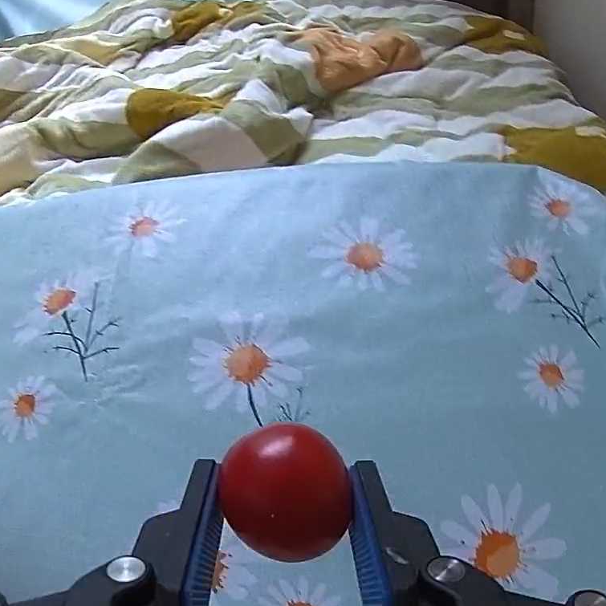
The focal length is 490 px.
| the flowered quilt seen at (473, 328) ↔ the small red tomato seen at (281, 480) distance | 192mm |
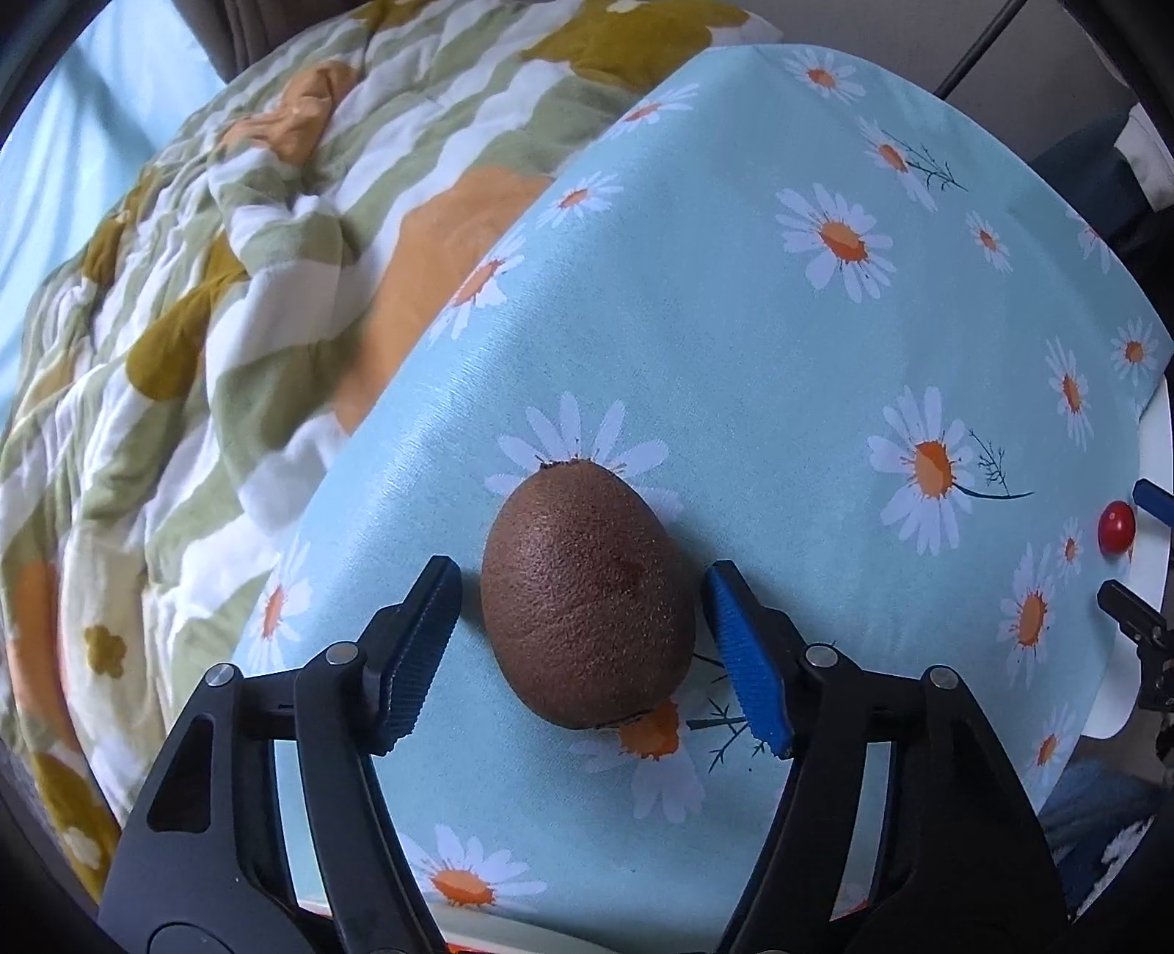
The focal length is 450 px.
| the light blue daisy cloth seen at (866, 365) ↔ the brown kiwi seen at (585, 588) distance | 128mm |
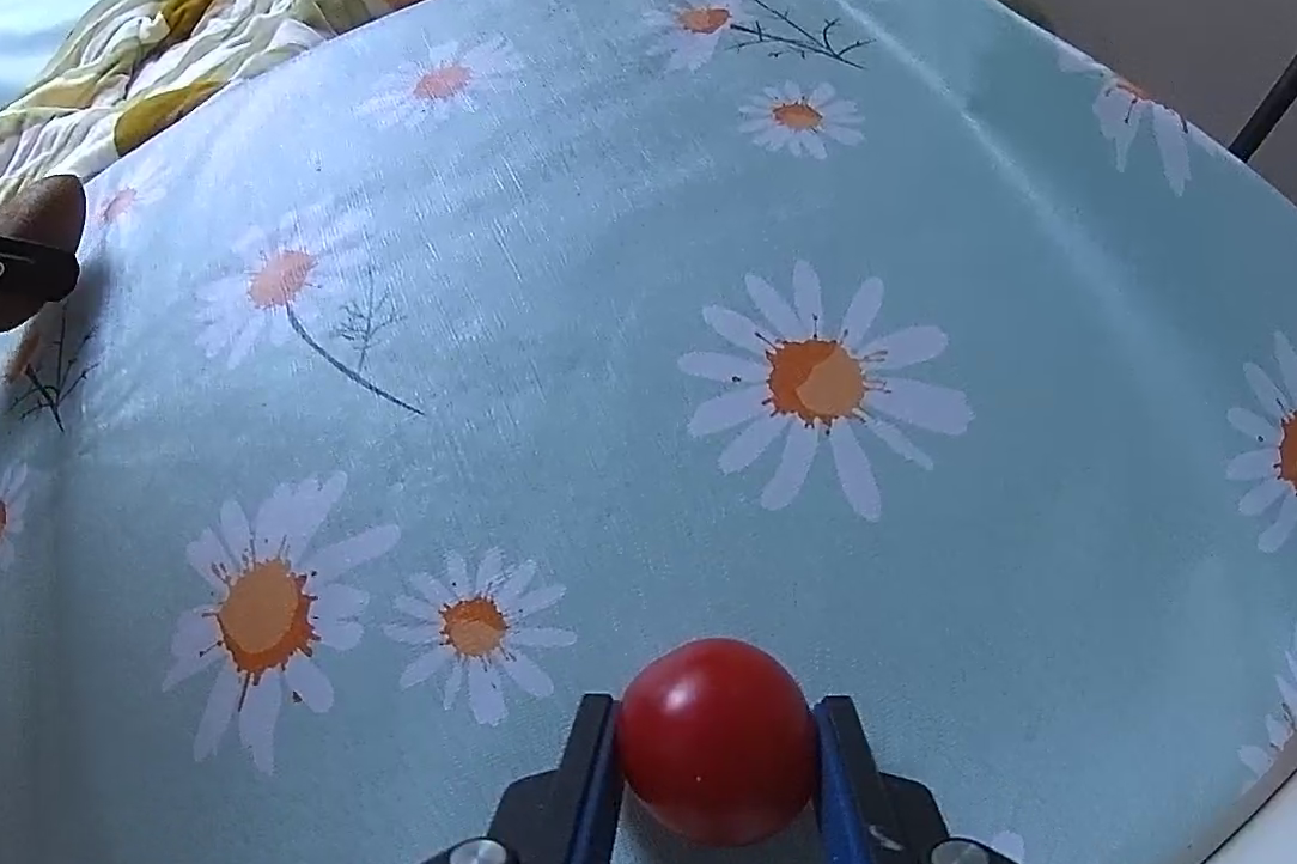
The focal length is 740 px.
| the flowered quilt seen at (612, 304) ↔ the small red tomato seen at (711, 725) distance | 111mm |
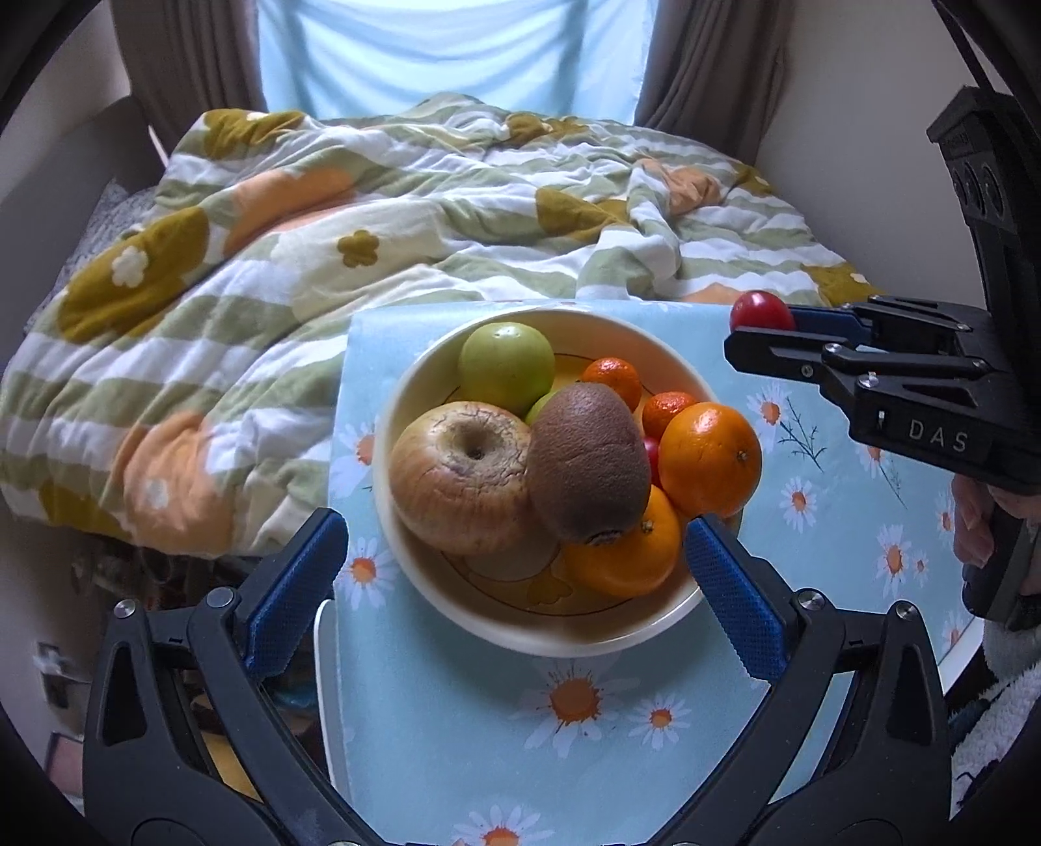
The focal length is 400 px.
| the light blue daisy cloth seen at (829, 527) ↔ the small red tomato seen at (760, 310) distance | 201mm |
